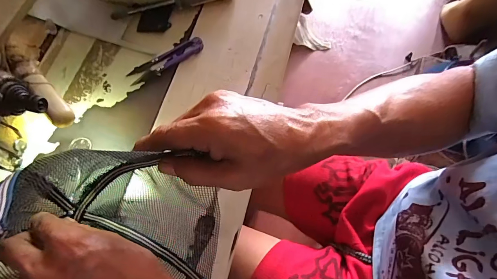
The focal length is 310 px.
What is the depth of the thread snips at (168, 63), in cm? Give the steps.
Edge pixels: (131, 84), (203, 45)
Physical span ≈ 10.2 cm
Span in pixels = √((203 − 131)² + (84 − 45)²) = 82 px
Depth = focal length × physical span / span in pixels = 310 × 10.2 / 82 = 38.6 cm
